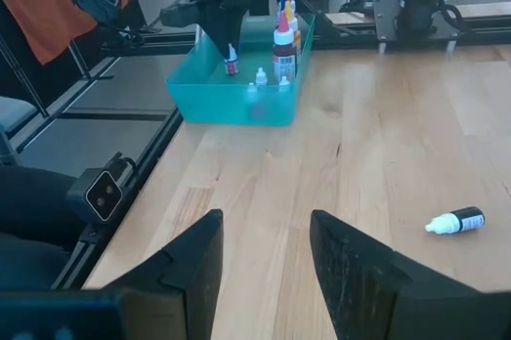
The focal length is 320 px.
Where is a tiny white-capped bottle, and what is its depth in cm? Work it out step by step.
Position in the image: (461, 220)
Opposite edges: (425, 229), (483, 214)
Size in the image = √((483 − 425)² + (229 − 214)²) = 60 px
True size ≈ 5.0 cm
Depth = focal length × true size ÷ size in the image = 320 × 5.0 ÷ 60 = 26.7 cm
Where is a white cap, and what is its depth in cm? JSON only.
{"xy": [262, 77], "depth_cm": 46.3}
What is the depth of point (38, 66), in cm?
219.5
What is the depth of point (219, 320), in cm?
26.1
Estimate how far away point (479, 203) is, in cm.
30.7
